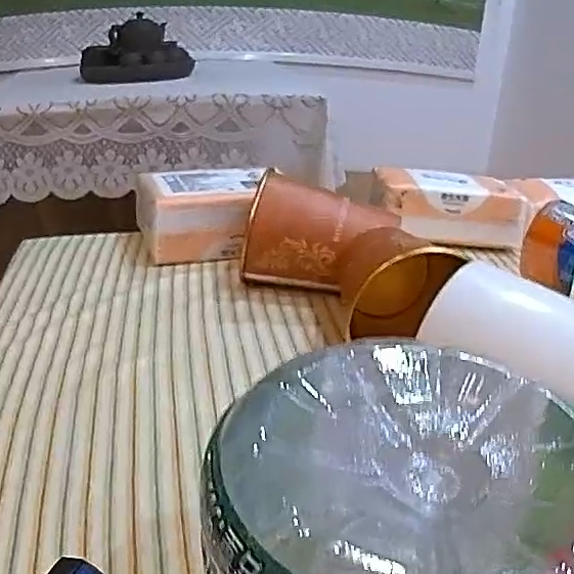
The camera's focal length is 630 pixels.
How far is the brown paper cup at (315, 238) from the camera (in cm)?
36.8
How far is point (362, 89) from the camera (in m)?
1.725
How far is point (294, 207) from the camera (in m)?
0.349
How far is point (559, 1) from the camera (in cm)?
147.2
